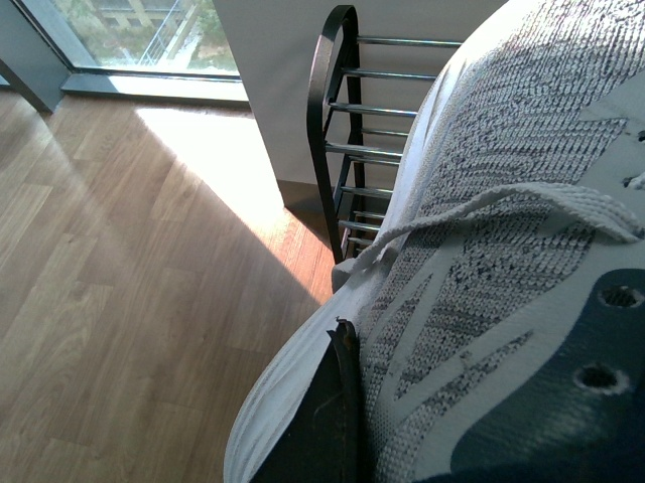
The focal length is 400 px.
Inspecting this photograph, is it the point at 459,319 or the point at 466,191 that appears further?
the point at 466,191

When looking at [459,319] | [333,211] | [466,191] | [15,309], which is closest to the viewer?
[459,319]

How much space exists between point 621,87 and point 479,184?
0.121 ft

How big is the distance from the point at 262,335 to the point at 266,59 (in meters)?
0.494

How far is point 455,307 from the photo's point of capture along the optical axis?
0.074 meters

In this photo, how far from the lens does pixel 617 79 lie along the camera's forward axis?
89 mm

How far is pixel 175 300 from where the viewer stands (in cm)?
85.0

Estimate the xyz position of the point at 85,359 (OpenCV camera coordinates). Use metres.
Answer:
(-0.484, 0.232, 0.815)

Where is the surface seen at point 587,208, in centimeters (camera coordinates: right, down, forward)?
(4.5, -0.6, 6.8)

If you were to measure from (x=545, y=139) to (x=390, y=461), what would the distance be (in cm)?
7.5

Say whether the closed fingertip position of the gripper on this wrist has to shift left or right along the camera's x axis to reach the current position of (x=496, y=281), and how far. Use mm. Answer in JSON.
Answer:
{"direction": "right", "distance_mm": 23}

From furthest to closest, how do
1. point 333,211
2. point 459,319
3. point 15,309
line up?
point 15,309 > point 333,211 > point 459,319

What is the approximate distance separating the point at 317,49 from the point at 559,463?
0.356m

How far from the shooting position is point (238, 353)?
0.776 metres

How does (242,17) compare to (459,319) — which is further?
(242,17)

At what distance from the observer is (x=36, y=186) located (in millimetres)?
1055

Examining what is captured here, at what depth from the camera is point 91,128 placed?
3.699 ft

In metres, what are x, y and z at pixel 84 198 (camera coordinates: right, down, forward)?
(-0.605, -0.122, 1.016)

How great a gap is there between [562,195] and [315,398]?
57 mm

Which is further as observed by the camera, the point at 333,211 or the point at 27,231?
the point at 27,231

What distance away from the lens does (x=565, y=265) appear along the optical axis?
0.067 meters

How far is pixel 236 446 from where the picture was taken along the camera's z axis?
0.401 ft

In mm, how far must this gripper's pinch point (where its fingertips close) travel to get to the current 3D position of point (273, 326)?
711

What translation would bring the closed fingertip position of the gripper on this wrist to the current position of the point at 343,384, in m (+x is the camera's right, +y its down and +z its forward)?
(-0.005, 0.004, -0.028)

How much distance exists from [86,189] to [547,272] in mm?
1168

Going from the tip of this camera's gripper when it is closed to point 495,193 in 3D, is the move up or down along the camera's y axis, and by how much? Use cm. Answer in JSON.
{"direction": "up", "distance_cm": 3.2}

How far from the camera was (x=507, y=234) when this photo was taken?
0.076 m
